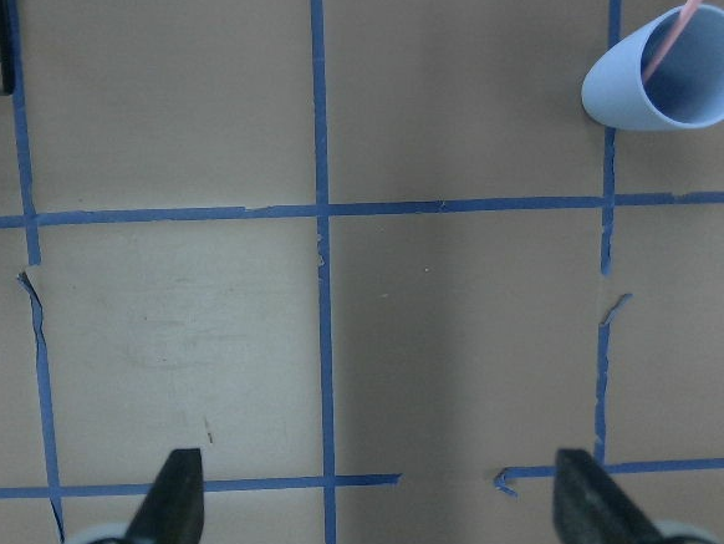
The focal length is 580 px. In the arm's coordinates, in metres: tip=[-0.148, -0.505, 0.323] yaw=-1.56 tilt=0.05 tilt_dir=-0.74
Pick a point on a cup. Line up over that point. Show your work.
Cup: pixel (681, 97)
Going straight down, the gripper lands at: (334, 294)
Gap right in the image ≈ 0.264 m
Gap up in the image ≈ 0.151 m
Image right, in the arm's axes = (cos(yaw), sin(yaw)) = (cos(-1.56), sin(-1.56)) = (0.011, -1.000)
Image up, in the arm's axes = (-sin(yaw), cos(yaw)) = (1.000, 0.011)
Move = gap right × image right + gap up × image up = 0.264 × (0.011, -1.000) + 0.151 × (1.000, 0.011) = (0.154, -0.262) m
New position = tip + move = (-0.148, -0.505) + (0.154, -0.262) = (0.006, -0.767) m
Distance to move = √(0.154² + (-0.262)²) = 0.304 m
Lined up already (within 0.02 m)? 0.304 ≥ 0.02, so no
